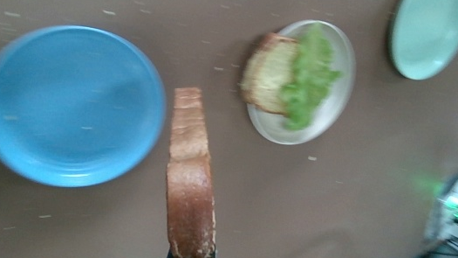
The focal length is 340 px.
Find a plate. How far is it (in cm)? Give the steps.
Pixel: (71, 99)
Edges: (70, 26), (70, 186)
Size in pixels = 186 − 26 = 160 px
Physical size ≈ 19.5 cm
Depth = focal length × physical size / size in pixels = 340 × 19.5 / 160 = 41.4 cm
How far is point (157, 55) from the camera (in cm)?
43.5
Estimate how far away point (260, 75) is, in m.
0.459
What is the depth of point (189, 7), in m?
0.428
